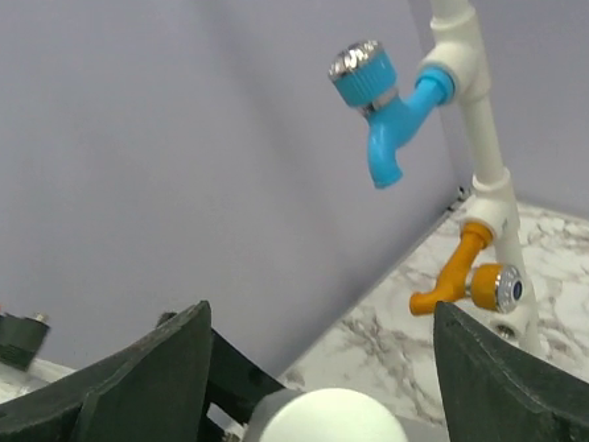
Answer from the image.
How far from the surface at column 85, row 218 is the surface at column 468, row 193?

26.4 in

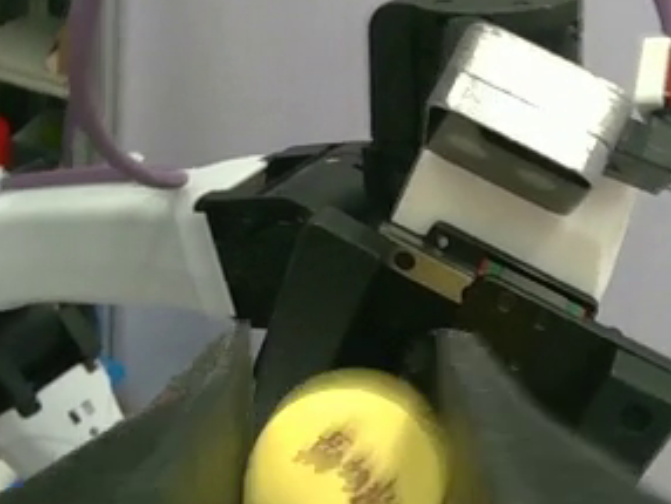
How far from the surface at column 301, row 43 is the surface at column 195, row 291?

12.5 in

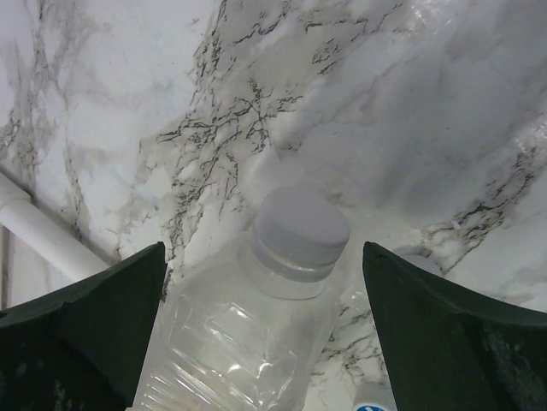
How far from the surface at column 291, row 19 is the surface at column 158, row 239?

6.7 in

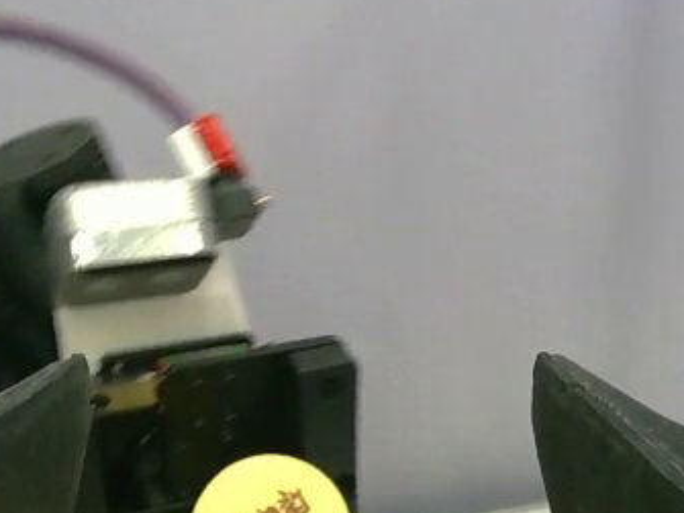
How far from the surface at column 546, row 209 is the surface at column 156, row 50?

13.7 in

